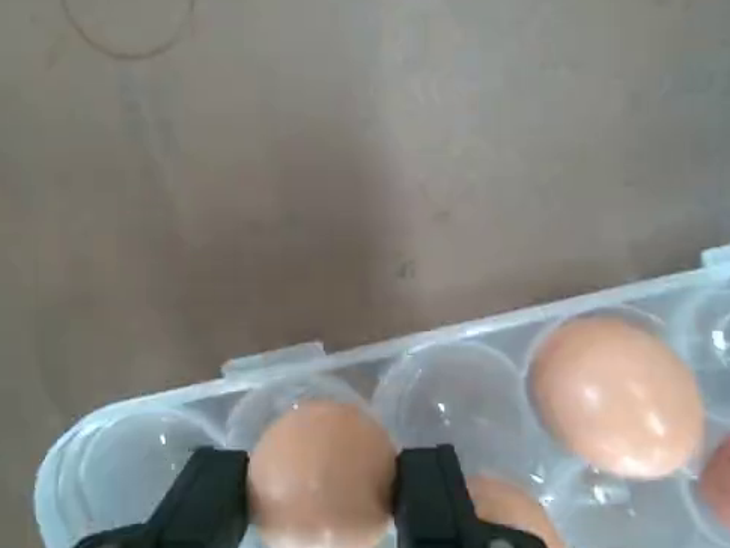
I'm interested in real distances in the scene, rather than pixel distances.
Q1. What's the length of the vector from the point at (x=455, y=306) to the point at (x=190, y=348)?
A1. 9.3 cm

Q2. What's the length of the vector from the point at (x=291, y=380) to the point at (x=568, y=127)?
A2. 12.1 cm

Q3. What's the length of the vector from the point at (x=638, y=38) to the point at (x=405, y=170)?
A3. 8.6 cm

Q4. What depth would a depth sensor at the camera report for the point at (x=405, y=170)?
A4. Maybe 19.4 cm.

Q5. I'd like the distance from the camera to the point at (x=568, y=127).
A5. It's roughly 19.2 cm from the lens.

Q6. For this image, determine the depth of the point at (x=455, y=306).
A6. 20.2 cm or so.

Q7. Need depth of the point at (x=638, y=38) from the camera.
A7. It's about 18.8 cm away.

